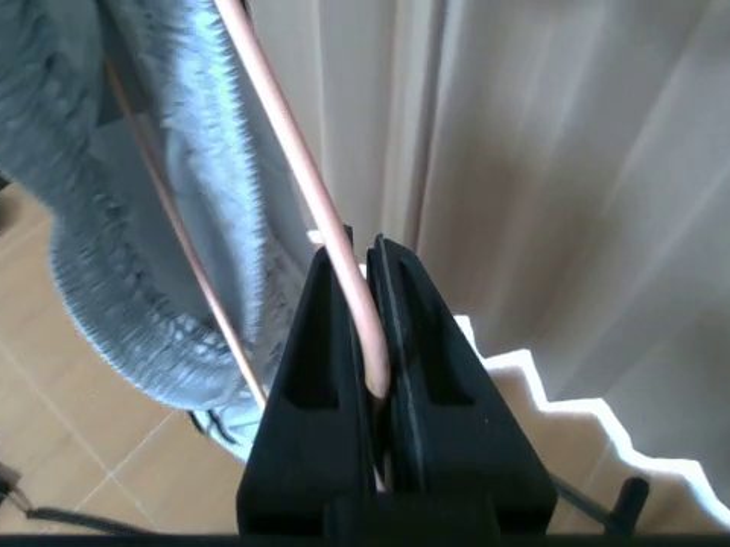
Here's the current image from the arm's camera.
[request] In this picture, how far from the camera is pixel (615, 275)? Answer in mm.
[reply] In this image, the depth of pixel (615, 275) is roughly 748 mm.
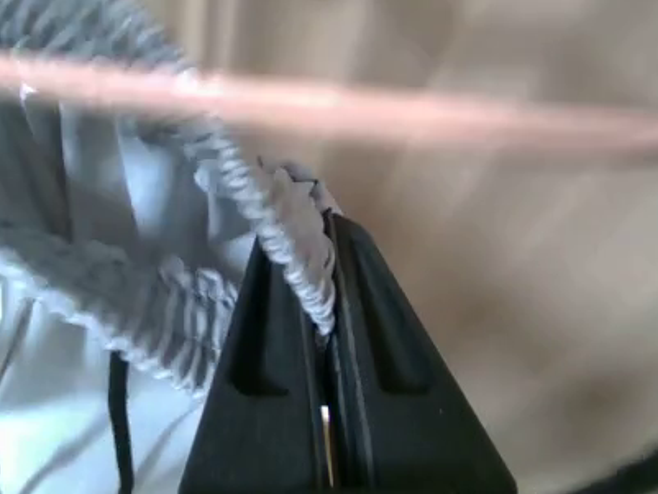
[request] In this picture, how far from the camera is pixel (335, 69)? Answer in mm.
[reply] In this image, the depth of pixel (335, 69) is roughly 571 mm.
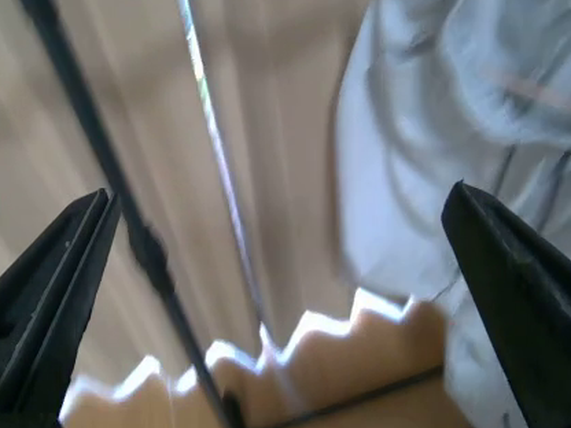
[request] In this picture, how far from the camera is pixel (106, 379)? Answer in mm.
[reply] In this image, the depth of pixel (106, 379) is roughly 1001 mm.
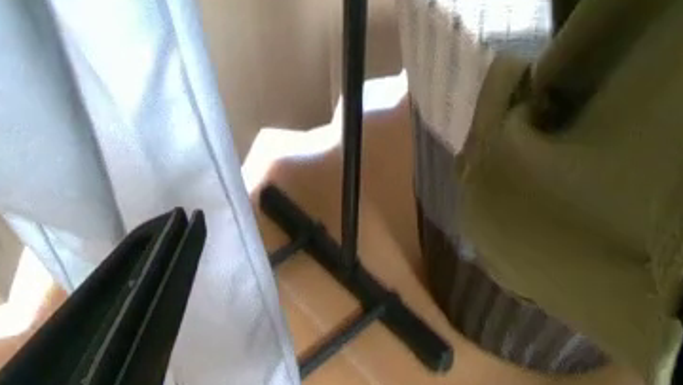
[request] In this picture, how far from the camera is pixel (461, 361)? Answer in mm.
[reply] In this image, the depth of pixel (461, 361) is roughly 817 mm.
